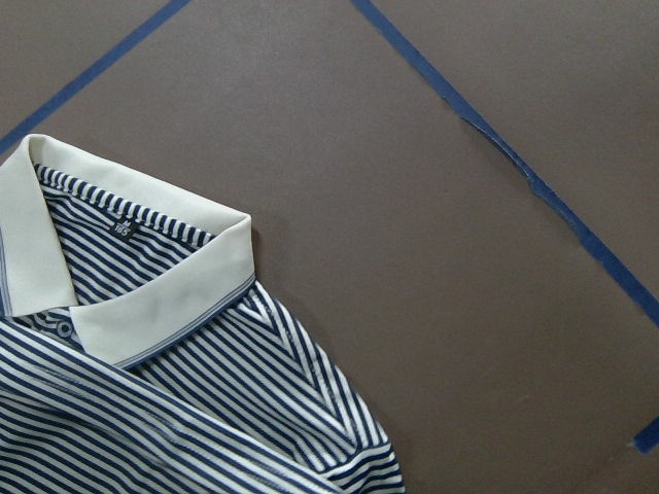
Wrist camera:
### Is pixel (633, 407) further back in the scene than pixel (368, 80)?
No.

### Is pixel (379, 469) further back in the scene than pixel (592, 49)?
No.

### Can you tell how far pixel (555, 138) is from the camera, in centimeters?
29.2 cm.

